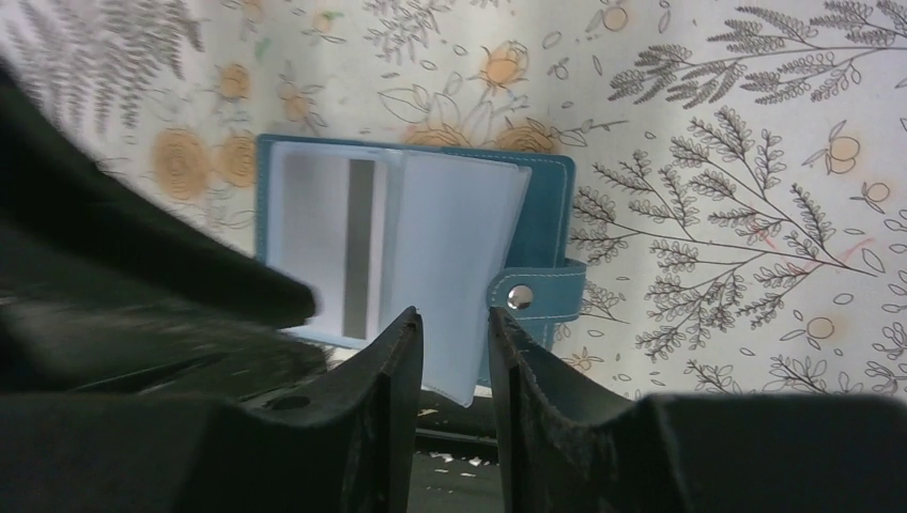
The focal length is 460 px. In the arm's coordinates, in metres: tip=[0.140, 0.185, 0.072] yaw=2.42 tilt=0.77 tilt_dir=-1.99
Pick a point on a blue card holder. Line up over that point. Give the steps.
Blue card holder: pixel (537, 282)
Going straight down, the gripper lands at: (479, 297)
Offset right in the image ~ 0.022 m
Offset up in the image ~ 0.008 m
Image right, in the arm's axes = (cos(yaw), sin(yaw)) = (cos(2.42), sin(2.42)) = (-0.751, 0.661)
Image up, in the arm's axes = (-sin(yaw), cos(yaw)) = (-0.661, -0.751)
Move = offset right * image right + offset up * image up = 0.022 * (-0.751, 0.661) + 0.008 * (-0.661, -0.751) = (-0.022, 0.009) m
Target = tip + move = (0.140, 0.185) + (-0.022, 0.009) = (0.118, 0.194) m
Distance to move = sqrt((-0.022)**2 + 0.009**2) = 0.024 m
Lined up before the move (within 0.02 m)? 0.024 >= 0.02, so no
